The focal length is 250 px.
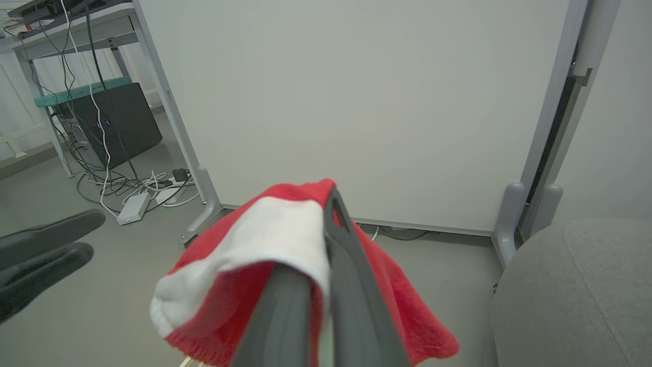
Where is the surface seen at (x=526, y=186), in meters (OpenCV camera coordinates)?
(0.493, 0.009, 0.585)

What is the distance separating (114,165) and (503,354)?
2049mm

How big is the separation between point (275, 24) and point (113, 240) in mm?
1014

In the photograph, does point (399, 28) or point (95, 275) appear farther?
point (95, 275)

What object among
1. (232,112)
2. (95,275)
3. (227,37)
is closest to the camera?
(227,37)

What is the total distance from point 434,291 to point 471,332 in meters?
0.117

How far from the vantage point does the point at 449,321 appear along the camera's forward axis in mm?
560

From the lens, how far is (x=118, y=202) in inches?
47.34

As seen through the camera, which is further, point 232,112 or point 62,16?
point 62,16

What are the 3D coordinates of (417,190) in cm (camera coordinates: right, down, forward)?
(25.6, 2.2, 67.4)

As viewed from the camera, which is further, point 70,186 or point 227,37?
point 70,186

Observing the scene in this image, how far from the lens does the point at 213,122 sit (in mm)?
753

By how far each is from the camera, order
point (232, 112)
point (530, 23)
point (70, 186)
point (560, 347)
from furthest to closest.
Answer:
point (70, 186), point (232, 112), point (530, 23), point (560, 347)

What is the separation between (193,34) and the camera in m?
0.624

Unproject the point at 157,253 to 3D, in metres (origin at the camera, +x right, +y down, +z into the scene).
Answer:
(-0.588, 0.251, 0.866)

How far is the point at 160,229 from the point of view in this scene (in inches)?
38.53

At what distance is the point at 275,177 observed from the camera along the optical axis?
0.796 m

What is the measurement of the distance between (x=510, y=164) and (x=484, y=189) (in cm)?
8.5

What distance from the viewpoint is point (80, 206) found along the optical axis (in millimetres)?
1210

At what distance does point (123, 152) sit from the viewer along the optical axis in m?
1.641

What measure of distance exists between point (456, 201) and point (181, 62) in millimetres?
846

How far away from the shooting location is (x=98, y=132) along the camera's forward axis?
1.474m

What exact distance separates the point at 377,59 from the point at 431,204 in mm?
404
